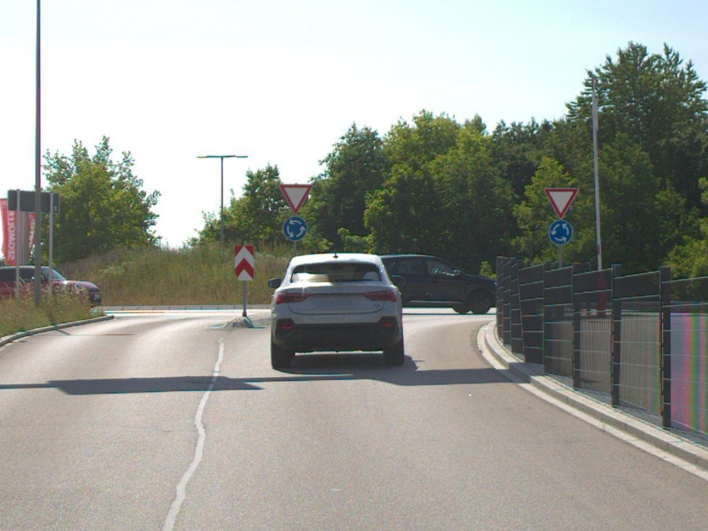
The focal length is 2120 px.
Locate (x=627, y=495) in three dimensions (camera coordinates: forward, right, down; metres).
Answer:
(13.79, 1.78, 1.49)

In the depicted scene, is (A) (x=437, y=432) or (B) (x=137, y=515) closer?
(B) (x=137, y=515)

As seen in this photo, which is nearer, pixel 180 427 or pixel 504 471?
pixel 504 471

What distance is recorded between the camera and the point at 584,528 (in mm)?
12183

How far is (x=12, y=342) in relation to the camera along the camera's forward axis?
36.2 meters

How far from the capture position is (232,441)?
18.1 m

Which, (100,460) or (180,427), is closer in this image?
(100,460)

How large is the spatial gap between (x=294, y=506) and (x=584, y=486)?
2.20 meters

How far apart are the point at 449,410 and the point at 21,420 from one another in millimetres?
4256

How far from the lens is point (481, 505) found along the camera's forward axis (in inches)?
522

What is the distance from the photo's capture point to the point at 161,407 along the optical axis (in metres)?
22.1

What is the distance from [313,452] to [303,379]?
30.7 ft

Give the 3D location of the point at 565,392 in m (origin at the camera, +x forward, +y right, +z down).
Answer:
(23.45, 2.34, 1.39)

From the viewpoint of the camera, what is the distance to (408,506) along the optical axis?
13.2 meters

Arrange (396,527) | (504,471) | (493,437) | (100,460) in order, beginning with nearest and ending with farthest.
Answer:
(396,527) → (504,471) → (100,460) → (493,437)

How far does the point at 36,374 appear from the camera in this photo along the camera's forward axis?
93.1 ft

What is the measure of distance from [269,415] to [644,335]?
3836 mm

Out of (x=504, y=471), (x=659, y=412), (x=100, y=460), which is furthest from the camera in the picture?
(x=659, y=412)

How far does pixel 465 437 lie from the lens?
59.3ft

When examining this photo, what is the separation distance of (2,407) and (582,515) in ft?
36.5

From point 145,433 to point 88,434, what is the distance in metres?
0.53

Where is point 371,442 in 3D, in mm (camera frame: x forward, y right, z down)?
(17853, 147, 1486)

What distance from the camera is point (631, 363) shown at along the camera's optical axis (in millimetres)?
20270
